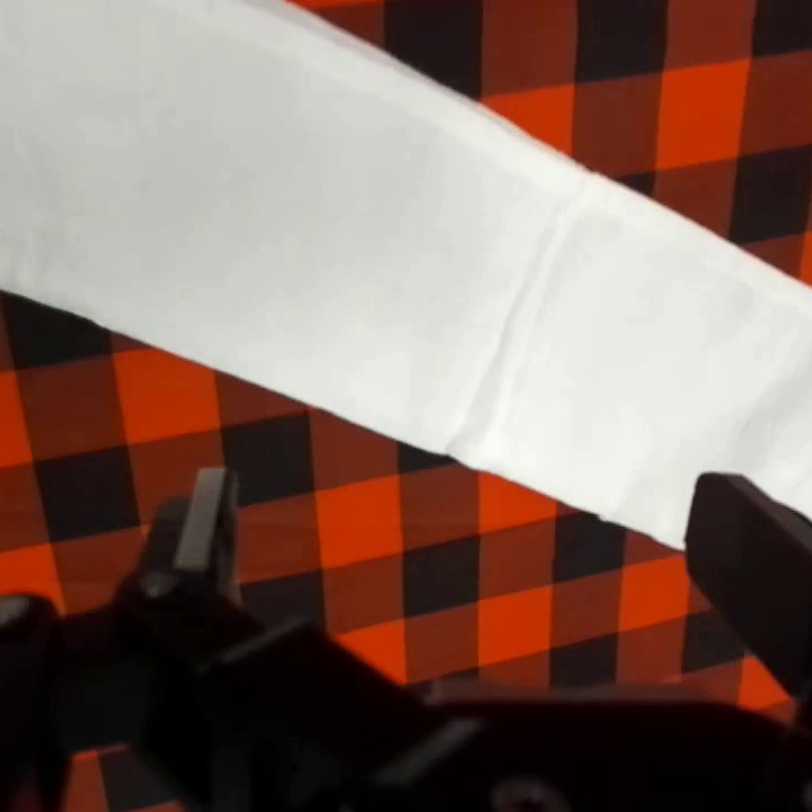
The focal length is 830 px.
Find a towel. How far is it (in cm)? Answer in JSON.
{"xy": [169, 161], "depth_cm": 31.7}
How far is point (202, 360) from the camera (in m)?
0.347
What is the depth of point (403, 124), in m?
0.330
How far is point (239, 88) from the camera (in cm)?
31.4
